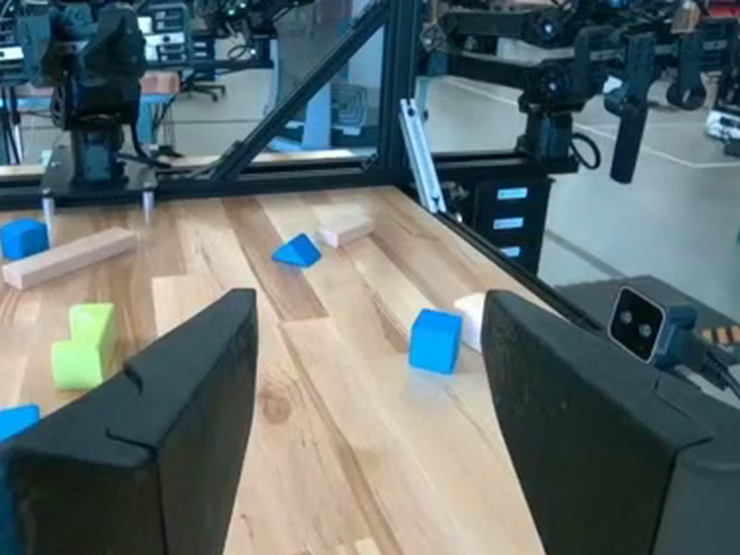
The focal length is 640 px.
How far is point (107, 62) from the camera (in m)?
0.601
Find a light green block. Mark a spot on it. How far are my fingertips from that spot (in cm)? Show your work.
Where the fingertips would meet: pixel (383, 322), depth ≈ 11.0 cm
Light green block: pixel (75, 356), depth ≈ 40.5 cm
Forward = object depth − fingertip depth = 40.5 − 11.0 = 29.5 cm
Right of the fingertips ≈ -16.8 cm
Down from the fingertips ≈ 7.3 cm
Distance = √(forward² + right² + down²) = √(29.5² + (-16.8)² + 7.3²) = 34.7 cm
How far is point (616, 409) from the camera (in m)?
0.070
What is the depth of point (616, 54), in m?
0.797
